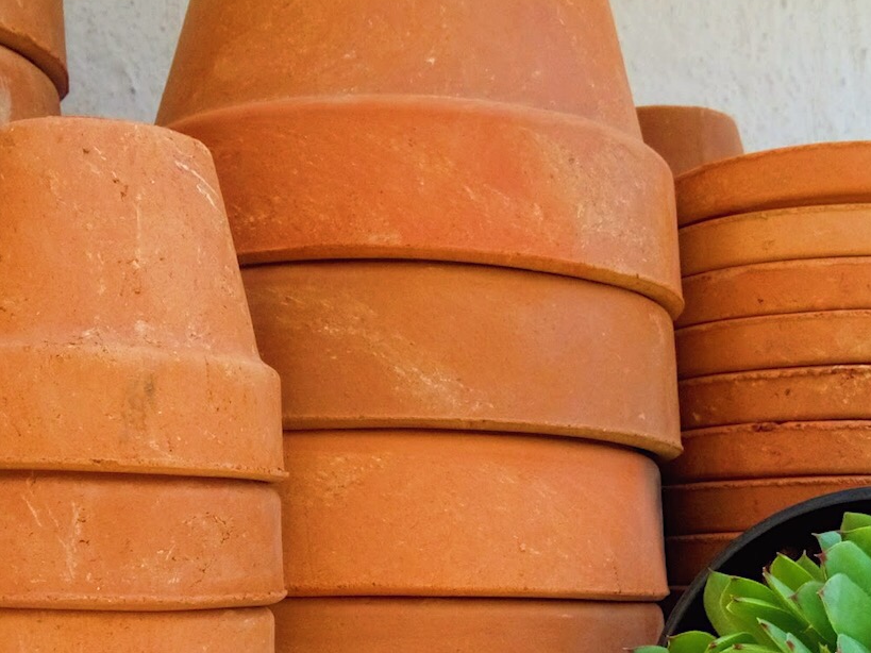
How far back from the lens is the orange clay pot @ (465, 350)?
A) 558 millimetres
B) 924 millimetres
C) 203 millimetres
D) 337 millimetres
A

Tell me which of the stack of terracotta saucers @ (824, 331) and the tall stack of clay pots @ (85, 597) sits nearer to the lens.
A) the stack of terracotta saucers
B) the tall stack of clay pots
B

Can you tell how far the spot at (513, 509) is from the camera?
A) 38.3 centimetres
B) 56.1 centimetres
B

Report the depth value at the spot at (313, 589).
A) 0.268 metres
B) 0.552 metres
B

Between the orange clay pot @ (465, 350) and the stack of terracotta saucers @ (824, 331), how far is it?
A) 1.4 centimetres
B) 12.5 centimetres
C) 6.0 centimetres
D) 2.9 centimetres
B

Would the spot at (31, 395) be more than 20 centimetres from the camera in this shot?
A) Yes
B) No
A

